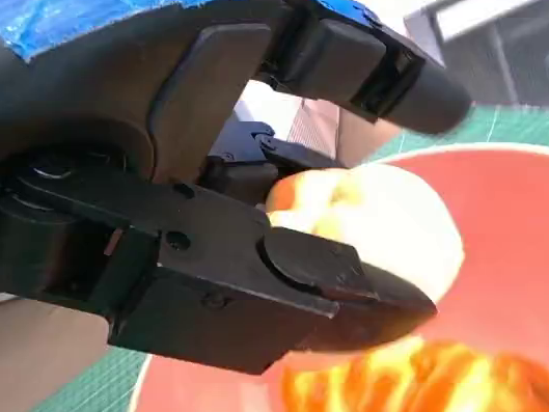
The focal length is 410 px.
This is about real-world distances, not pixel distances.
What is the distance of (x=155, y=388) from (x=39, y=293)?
119 millimetres

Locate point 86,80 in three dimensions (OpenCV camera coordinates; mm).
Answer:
(-26, -18, 55)

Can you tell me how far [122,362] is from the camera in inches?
14.49

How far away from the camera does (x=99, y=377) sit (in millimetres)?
367

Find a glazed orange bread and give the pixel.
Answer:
[438,403]

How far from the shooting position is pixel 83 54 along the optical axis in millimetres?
53

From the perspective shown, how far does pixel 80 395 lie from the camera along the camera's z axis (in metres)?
0.36

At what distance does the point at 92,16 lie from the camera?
5.3 cm

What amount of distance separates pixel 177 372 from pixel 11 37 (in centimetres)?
15.7

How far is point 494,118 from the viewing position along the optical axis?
0.38m

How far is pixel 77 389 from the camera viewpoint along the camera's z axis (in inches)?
14.57

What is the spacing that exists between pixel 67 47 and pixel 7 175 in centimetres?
2.0

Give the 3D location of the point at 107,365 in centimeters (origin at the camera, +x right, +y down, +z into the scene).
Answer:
(-15.7, 15.0, 37.6)

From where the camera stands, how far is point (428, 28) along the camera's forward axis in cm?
81.8
